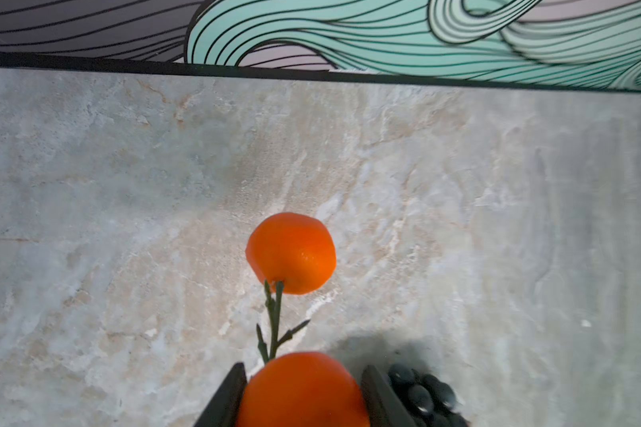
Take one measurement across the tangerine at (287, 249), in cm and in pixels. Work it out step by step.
True span ≈ 4.3 cm
Edge pixels: (251, 234), (333, 270)
Span in pixels = √((333 − 251)² + (270 − 234)²) = 90 px
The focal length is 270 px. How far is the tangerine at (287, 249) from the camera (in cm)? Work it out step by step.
Distance from the camera = focal length × true span ÷ span in pixels = 270 × 4.3 ÷ 90 = 12.9 cm
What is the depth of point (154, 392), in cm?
19.7
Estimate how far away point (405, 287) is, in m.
0.245
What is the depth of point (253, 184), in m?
0.241
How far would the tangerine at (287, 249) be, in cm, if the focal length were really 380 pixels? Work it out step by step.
Distance from the camera = focal length × true span ÷ span in pixels = 380 × 4.3 ÷ 90 = 18.2 cm
